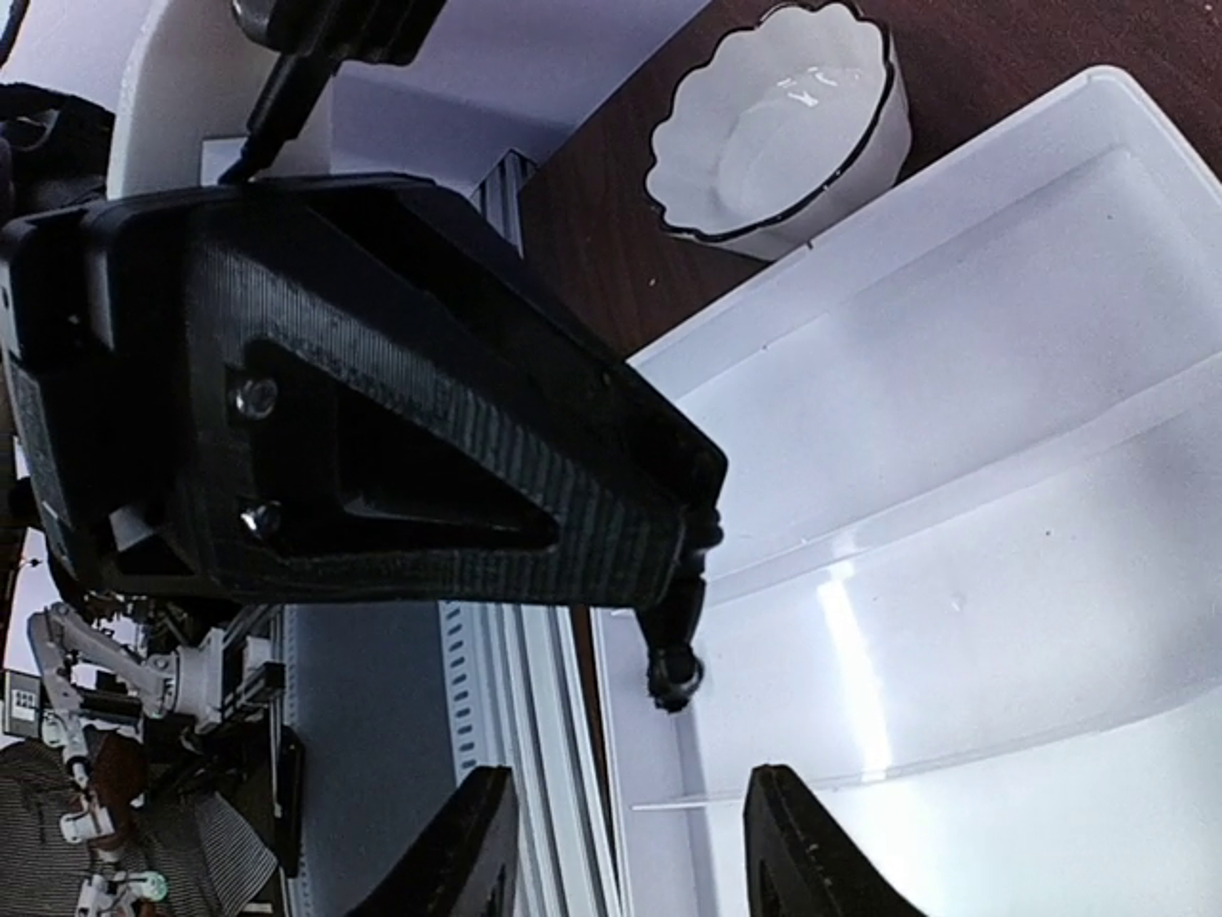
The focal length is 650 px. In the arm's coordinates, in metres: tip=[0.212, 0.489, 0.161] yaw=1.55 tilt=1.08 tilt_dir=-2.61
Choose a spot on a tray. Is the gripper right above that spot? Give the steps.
Tray: at (957, 400)
Where the gripper would land: (932, 742)
Error right in the image ≈ 0.031 m
Error up in the image ≈ 0.114 m
Image right, in the arm's axes = (cos(yaw), sin(yaw)) = (cos(1.55), sin(1.55)) = (0.021, 1.000)
Image up, in the arm's axes = (-sin(yaw), cos(yaw)) = (-1.000, 0.021)
Move = error right × image right + error up × image up = 0.031 × (0.021, 1.000) + 0.114 × (-1.000, 0.021) = (-0.113, 0.033) m
Target = tip + move = (0.212, 0.489) + (-0.113, 0.033) = (0.099, 0.522) m
Distance to move = √((-0.113)² + 0.033²) = 0.118 m
Lined up (within 0.02 m)? 0.118 ≥ 0.02, so no
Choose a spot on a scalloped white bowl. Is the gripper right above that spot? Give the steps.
Scalloped white bowl: at (787, 132)
Where the gripper would land: (932, 742)
Error right in the image ≈ -0.005 m
Error up in the image ≈ 0.282 m
Image right, in the arm's axes = (cos(yaw), sin(yaw)) = (cos(1.55), sin(1.55)) = (0.021, 1.000)
Image up, in the arm's axes = (-sin(yaw), cos(yaw)) = (-1.000, 0.021)
Move = error right × image right + error up × image up = -0.005 × (0.021, 1.000) + 0.282 × (-1.000, 0.021) = (-0.282, 0.001) m
Target = tip + move = (0.212, 0.489) + (-0.282, 0.001) = (-0.070, 0.490) m
Distance to move = √((-0.282)² + 0.001²) = 0.282 m
Lined up (within 0.02 m)? 0.282 ≥ 0.02, so no
